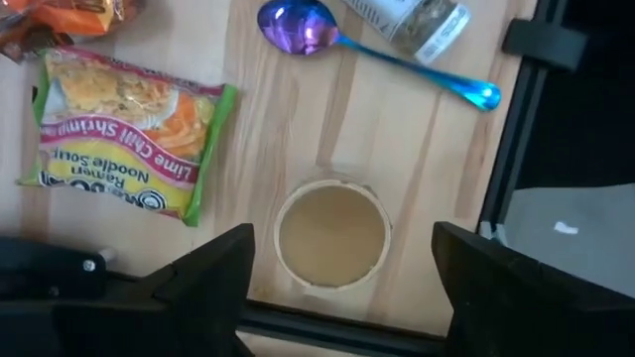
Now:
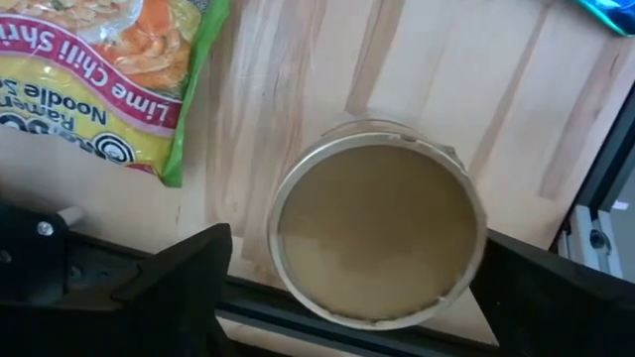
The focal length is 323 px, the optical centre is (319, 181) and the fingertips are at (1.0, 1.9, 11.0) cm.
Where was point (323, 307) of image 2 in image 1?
[308, 281]
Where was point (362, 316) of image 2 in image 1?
[330, 284]
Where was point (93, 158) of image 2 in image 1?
[133, 208]
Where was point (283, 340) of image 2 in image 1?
[280, 345]
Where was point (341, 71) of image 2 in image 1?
[311, 138]
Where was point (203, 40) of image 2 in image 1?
[216, 122]
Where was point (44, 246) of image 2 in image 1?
[85, 281]
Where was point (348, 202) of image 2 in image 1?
[317, 219]
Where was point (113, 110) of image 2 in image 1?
[154, 173]
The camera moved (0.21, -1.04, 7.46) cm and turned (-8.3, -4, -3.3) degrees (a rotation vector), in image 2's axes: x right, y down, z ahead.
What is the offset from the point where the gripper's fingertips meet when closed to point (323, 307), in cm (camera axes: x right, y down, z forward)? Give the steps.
Match in image 1: (308, 281)
Lens distortion: small
Without the rotation = (308, 281) rotated by (8.3, 4, 3.3) degrees = (326, 231)
Shift in y = 231 - 307 = -76 px
Pixels from centre = 231 - 181 = 50 px
Depth = (focal length * move down - pixels from centre * move ahead) / shift = (323 * (-1.04) - 50 * 7.46) / (-76) = (-335.92 - 373) / (-76) = -708.92 / (-76) = 9.3 cm
Right of the camera = (x - centre x) * depth / focal length = (323 - 319) * 9.3 / 323 = 0.1 cm
Down from the camera = (y - centre y) * depth / focal length = (307 - 181) * 9.3 / 323 = 3.6 cm
Offset = (right, down, depth) - fingertips = (0.1, 3.6, 9.3) - (1.0, 1.9, 11.0) = (-0.9, 1.7, -1.7) cm
Between the fingers? maybe
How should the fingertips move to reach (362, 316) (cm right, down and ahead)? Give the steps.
Match in image 1: (330, 284)
Lens distortion: small
Without the rotation = (330, 284) rotated by (8.3, 4, 3.3) degrees = (347, 236)
Shift in y = 236 - 316 = -80 px
Pixels from centre = 236 - 181 = 55 px
Depth = (focal length * move down - pixels from centre * move ahead) / shift = (323 * (-1.04) - 55 * 7.46) / (-80) = (-335.92 - 410.3) / (-80) = -746.22 / (-80) = 9.3 cm
Right of the camera = (x - centre x) * depth / focal length = (362 - 319) * 9.3 / 323 = 1.2 cm
Down from the camera = (y - centre y) * depth / focal length = (316 - 181) * 9.3 / 323 = 3.9 cm
Offset = (right, down, depth) - fingertips = (1.2, 3.9, 9.3) - (1.0, 1.9, 11.0) = (0.2, 2.0, -1.7) cm
Between the fingers? maybe
